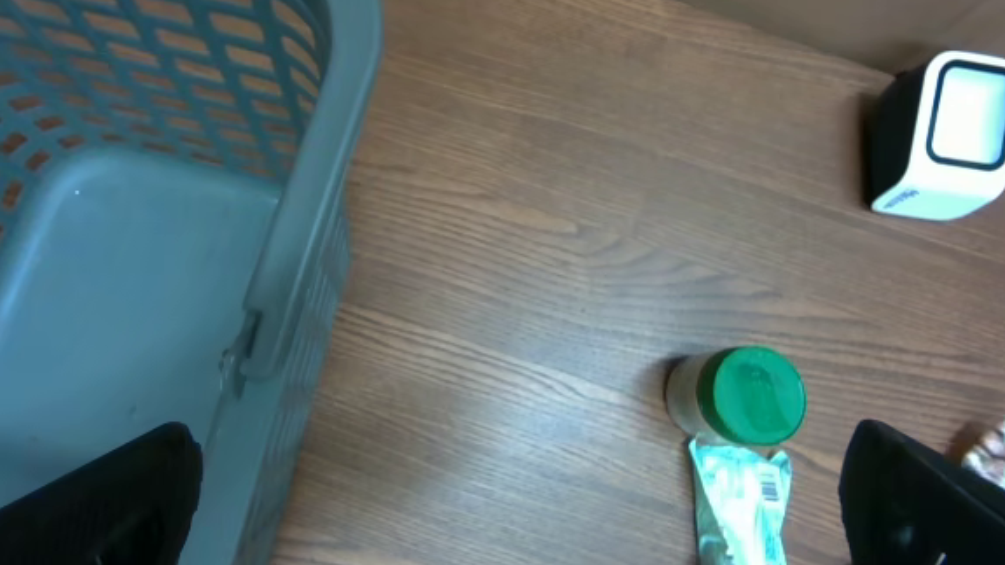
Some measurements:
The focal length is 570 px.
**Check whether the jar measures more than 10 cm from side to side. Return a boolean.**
False

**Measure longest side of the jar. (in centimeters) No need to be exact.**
10

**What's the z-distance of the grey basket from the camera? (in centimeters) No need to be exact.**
32

